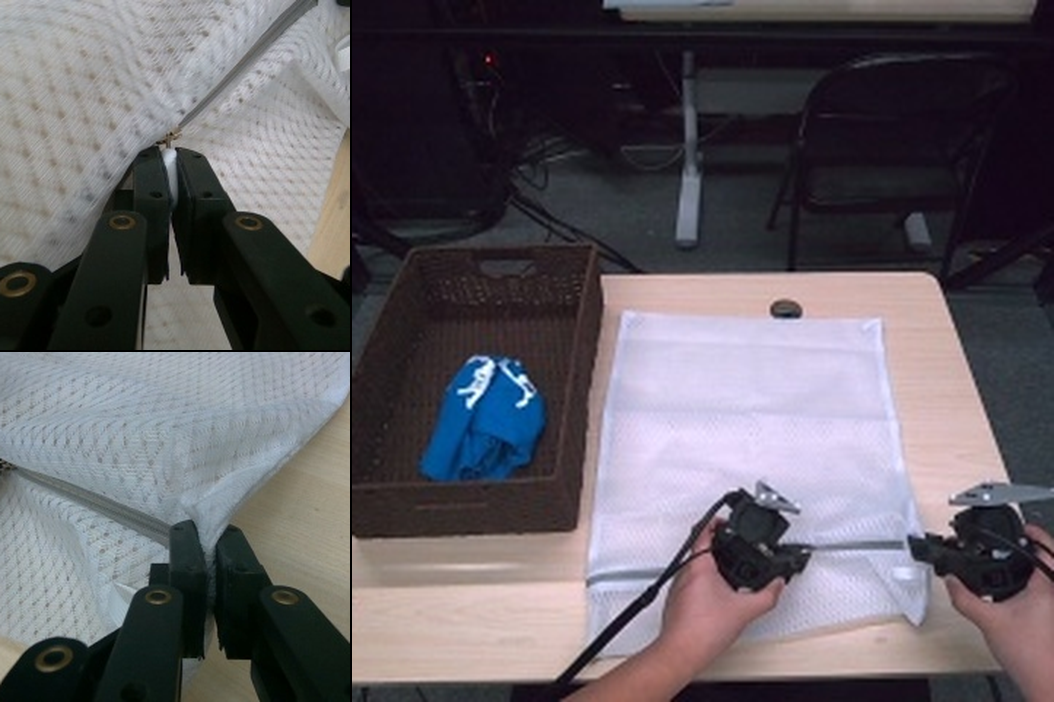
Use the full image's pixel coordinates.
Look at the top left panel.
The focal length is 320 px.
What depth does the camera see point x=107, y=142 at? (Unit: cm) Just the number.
11.8
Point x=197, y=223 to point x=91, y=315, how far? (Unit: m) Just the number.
0.039
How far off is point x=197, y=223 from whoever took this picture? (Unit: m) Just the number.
0.082
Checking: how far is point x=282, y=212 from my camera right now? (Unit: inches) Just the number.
5.9
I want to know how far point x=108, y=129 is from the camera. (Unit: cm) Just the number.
11.9
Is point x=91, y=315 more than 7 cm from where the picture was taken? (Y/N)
N
